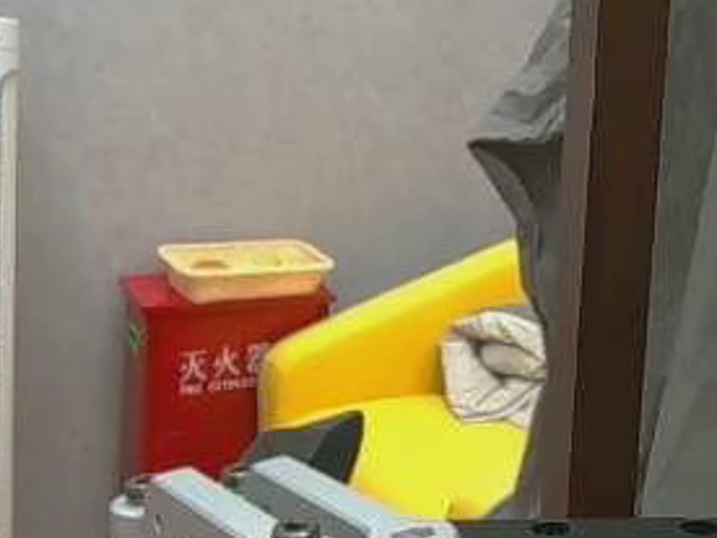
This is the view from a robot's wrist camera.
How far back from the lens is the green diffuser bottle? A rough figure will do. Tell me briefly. I can't answer that: there isn't a green diffuser bottle in the photo.
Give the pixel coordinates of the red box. 209,362
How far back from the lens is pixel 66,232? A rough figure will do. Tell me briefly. Maybe 1.9 meters.
